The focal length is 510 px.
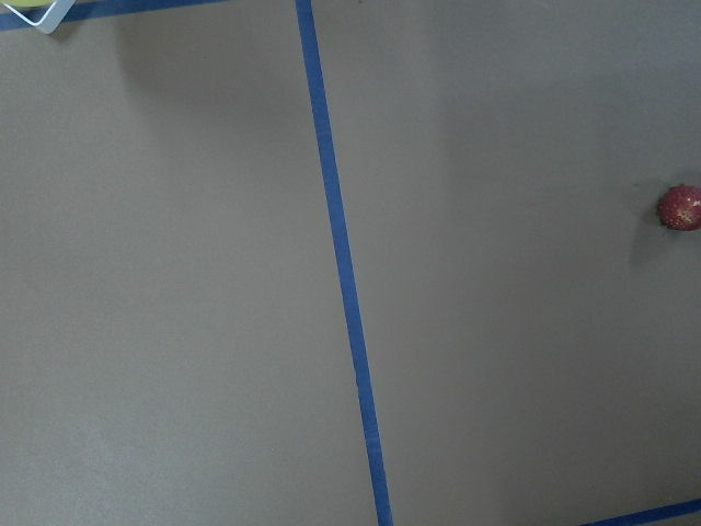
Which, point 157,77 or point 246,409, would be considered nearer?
point 157,77

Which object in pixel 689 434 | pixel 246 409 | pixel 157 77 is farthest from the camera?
pixel 689 434

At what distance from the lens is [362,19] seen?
12.66 inches

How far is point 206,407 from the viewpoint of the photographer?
33.4 cm

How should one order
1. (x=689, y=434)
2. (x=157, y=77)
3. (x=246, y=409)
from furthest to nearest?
1. (x=689, y=434)
2. (x=246, y=409)
3. (x=157, y=77)

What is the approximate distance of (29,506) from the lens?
329 mm

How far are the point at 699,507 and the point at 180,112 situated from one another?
45.7 centimetres

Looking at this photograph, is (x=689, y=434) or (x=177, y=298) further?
(x=689, y=434)

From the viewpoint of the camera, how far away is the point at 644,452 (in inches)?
14.32

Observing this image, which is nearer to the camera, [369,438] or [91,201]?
[91,201]

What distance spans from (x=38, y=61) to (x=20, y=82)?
17 mm

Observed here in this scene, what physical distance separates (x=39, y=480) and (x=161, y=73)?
271mm

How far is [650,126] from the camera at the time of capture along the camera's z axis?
1.127ft

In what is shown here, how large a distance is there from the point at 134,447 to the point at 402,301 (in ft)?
0.655

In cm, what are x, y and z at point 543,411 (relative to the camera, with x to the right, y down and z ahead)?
(13.4, 10.1, 35.5)

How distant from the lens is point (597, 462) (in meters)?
0.361

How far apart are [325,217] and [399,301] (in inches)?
2.92

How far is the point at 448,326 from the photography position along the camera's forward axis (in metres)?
0.344

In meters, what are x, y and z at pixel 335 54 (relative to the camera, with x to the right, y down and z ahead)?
(-0.010, -0.134, 0.322)

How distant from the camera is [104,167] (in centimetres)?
31.6

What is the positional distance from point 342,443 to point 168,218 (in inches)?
7.35

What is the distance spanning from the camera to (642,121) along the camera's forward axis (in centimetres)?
34.3

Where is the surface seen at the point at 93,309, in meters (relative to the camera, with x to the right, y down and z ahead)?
(-0.163, 0.028, 0.322)
